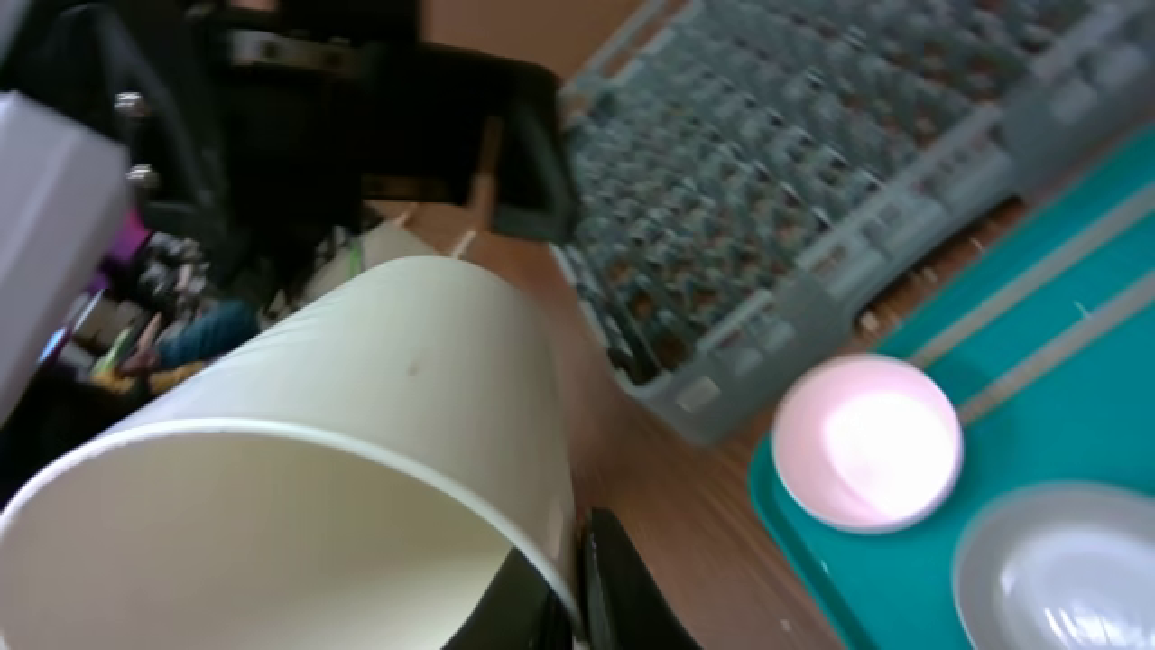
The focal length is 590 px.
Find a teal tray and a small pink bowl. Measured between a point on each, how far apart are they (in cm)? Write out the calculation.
Teal tray: at (1069, 432), depth ≈ 36.3 cm
Small pink bowl: at (868, 432), depth ≈ 42.0 cm
Offset in the image plane ≈ 9.8 cm
Depth offset = 42.0 − 36.3 = 5.7 cm
Straight-line distance = √(offset in the image plane² + depth offset²) = √(9.8² + 5.7²) = 11.3 cm
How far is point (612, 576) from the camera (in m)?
0.069
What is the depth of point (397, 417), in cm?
6.5
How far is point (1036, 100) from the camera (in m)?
0.386
